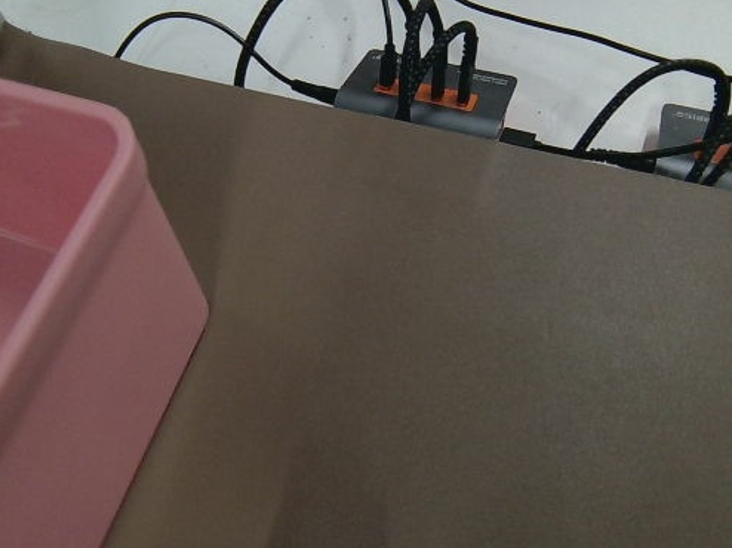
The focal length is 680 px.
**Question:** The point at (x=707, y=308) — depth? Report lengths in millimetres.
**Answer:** about 240 millimetres

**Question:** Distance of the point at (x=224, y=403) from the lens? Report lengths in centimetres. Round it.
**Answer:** about 24 centimetres

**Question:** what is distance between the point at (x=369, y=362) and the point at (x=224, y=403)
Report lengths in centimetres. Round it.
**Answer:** about 5 centimetres

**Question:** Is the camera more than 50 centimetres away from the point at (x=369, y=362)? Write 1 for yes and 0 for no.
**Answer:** 0

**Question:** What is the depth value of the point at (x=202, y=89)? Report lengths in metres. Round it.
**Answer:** about 0.30 metres

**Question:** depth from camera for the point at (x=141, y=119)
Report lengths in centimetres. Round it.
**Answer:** about 30 centimetres

